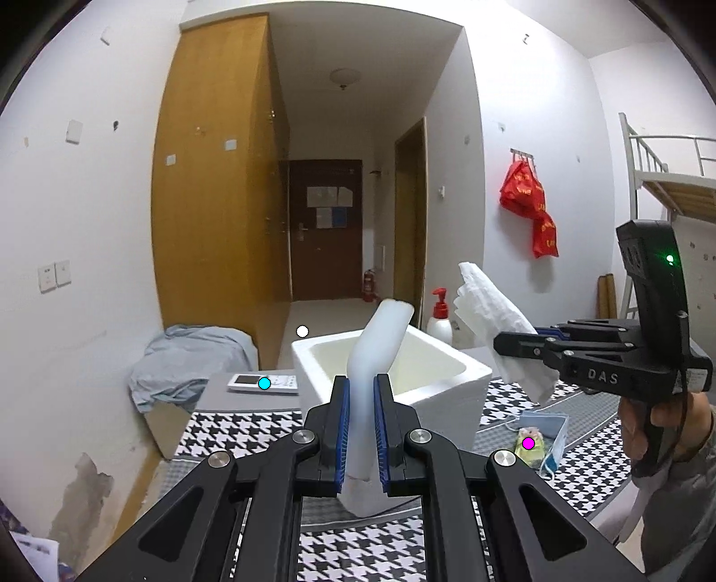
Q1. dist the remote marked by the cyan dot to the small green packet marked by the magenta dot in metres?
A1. 0.48

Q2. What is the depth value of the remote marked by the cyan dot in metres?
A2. 0.51

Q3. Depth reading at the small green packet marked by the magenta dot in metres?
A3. 0.31

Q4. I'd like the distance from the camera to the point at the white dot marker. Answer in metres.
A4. 2.90

